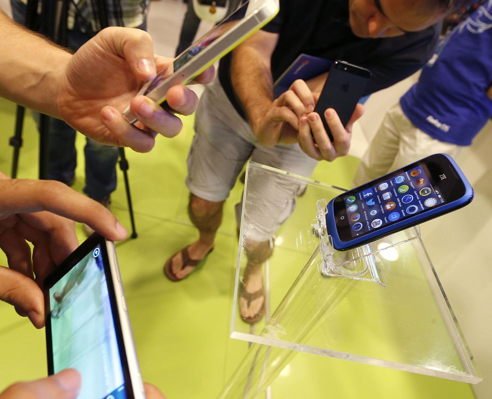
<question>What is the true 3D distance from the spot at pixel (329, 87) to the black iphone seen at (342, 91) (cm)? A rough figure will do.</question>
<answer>2 cm</answer>
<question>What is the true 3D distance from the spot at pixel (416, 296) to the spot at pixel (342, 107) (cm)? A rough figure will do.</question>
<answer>24 cm</answer>
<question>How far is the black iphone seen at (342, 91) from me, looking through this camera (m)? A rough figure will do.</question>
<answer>0.52 m</answer>
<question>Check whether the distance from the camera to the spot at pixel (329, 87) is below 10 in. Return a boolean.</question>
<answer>False</answer>
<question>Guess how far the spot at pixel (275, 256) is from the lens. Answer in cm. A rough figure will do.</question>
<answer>47 cm</answer>
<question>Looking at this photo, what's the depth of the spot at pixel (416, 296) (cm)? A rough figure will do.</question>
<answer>45 cm</answer>
